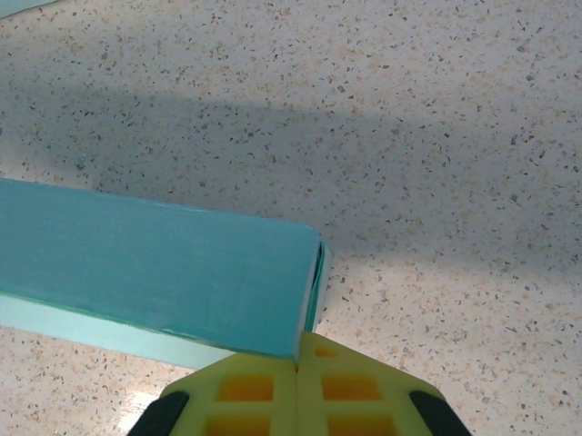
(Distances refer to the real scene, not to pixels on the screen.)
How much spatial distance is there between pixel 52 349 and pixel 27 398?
3.2 cm

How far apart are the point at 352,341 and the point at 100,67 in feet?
0.751

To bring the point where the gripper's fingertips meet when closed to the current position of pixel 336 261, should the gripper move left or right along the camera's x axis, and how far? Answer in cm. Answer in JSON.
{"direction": "right", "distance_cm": 2.3}

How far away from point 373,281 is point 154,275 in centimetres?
13.4

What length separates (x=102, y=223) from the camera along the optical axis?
0.097 m

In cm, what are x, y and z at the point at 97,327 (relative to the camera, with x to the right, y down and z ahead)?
(-4.7, 2.6, 8.6)

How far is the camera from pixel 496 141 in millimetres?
192

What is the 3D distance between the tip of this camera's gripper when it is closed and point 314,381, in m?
0.027

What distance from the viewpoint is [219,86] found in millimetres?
215

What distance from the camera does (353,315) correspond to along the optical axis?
192mm

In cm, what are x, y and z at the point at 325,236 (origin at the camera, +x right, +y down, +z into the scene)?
(1.8, 0.8, 19.8)

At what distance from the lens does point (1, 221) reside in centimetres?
9.8

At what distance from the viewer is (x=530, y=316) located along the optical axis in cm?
18.1

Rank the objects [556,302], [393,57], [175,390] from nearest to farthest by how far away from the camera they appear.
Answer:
[175,390] < [556,302] < [393,57]

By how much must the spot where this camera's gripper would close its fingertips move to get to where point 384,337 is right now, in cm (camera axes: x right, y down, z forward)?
(4.7, 2.7, 9.6)

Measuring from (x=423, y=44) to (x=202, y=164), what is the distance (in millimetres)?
146

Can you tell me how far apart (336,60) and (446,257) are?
0.420 feet

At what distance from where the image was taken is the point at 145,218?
10.0 cm

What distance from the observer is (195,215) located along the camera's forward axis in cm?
10.1

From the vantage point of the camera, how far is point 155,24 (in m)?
0.225

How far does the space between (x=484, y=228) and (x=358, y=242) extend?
0.066 m

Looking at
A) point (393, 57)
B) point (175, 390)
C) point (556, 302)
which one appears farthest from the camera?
point (393, 57)

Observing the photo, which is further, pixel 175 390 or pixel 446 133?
pixel 446 133

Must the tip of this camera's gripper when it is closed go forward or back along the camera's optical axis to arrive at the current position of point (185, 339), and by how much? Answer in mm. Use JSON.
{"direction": "back", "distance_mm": 17}

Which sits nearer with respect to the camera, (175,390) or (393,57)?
(175,390)

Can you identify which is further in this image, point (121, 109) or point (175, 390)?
point (121, 109)

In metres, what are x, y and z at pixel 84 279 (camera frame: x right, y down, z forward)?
(-0.049, 0.014, 0.083)
